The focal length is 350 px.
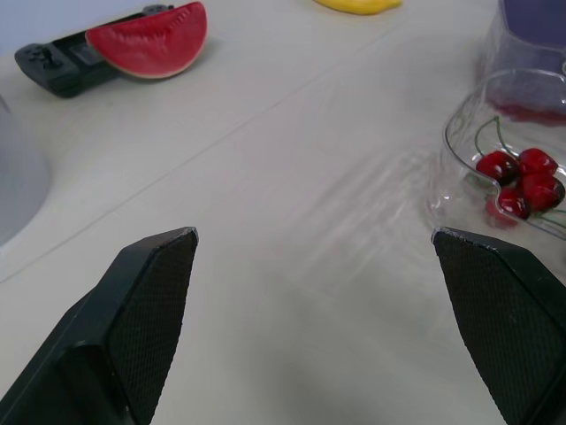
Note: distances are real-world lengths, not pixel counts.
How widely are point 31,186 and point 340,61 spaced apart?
363 millimetres

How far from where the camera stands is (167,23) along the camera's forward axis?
403mm

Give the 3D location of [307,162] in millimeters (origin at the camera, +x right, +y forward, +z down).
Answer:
(22, 320, -46)

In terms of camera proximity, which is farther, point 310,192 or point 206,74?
point 206,74

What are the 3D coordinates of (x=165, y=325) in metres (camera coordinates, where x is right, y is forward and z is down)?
(-0.026, 0.075, 0.025)

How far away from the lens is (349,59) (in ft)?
1.445

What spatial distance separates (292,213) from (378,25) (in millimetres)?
375

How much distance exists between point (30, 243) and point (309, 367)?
0.772 ft

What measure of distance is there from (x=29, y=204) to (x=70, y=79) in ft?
0.596

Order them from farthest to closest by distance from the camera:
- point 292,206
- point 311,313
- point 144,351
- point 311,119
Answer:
point 311,119, point 292,206, point 311,313, point 144,351

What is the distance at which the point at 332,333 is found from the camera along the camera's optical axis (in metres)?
0.215

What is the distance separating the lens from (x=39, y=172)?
0.979 feet

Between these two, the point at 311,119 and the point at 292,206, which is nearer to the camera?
the point at 292,206

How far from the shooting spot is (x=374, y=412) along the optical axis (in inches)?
6.95

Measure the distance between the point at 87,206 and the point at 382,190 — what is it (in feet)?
0.829

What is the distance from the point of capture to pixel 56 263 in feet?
0.847

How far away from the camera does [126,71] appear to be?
398 millimetres

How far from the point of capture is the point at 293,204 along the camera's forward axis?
0.944 ft

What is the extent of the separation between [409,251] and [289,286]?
9.2 cm

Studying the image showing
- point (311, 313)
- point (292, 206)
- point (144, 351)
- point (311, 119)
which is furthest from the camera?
point (311, 119)

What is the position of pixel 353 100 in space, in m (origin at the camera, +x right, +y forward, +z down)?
(0.077, 0.381, -0.123)

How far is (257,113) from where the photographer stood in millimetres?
372

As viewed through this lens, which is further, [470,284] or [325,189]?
[325,189]
